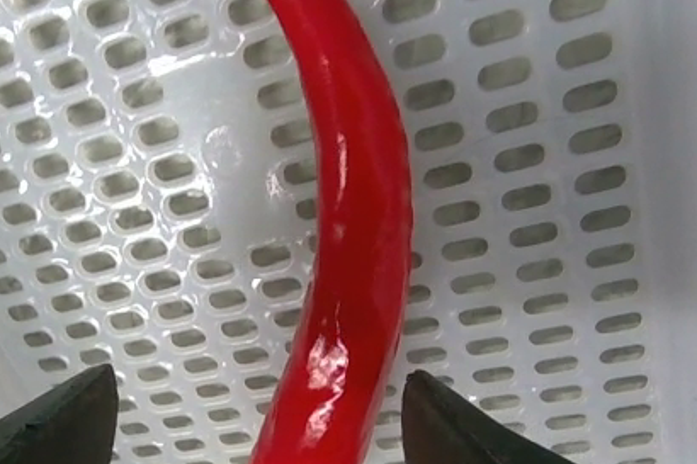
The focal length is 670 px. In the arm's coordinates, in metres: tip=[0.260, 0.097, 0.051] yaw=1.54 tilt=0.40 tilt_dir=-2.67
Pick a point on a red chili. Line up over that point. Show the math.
Red chili: at (317, 432)
Spot straight below the gripper: (286, 306)
Offset right in the picture ≈ 0.013 m
Offset up in the picture ≈ -0.018 m
Picture right, in the arm's axes = (cos(yaw), sin(yaw)) = (cos(1.54), sin(1.54)) = (0.031, 1.000)
Picture up, in the arm's axes = (-sin(yaw), cos(yaw)) = (-1.000, 0.031)
Move = offset right × picture right + offset up × picture up = 0.013 × (0.031, 1.000) + (-0.018) × (-1.000, 0.031) = (0.018, 0.012) m
New position = tip + move = (0.260, 0.097) + (0.018, 0.012) = (0.278, 0.109) m
Length of the move = √(0.018² + 0.012²) = 0.022 m
Lined up before the move (within 0.02 m)? 0.022 ≥ 0.02, so no
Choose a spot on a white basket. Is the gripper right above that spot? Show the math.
White basket: at (17, 152)
Spot straight below the gripper: (286, 306)
Offset right in the picture ≈ -0.070 m
Offset up in the picture ≈ 0.039 m
Picture right, in the arm's axes = (cos(yaw), sin(yaw)) = (cos(1.54), sin(1.54)) = (0.031, 1.000)
Picture up, in the arm's axes = (-sin(yaw), cos(yaw)) = (-1.000, 0.031)
Move = offset right × picture right + offset up × picture up = -0.070 × (0.031, 1.000) + 0.039 × (-1.000, 0.031) = (-0.041, -0.069) m
New position = tip + move = (0.260, 0.097) + (-0.041, -0.069) = (0.219, 0.028) m
Length of the move = √((-0.041)² + (-0.069)²) = 0.080 m
Lined up (within 0.02 m)? 0.080 ≥ 0.02, so no
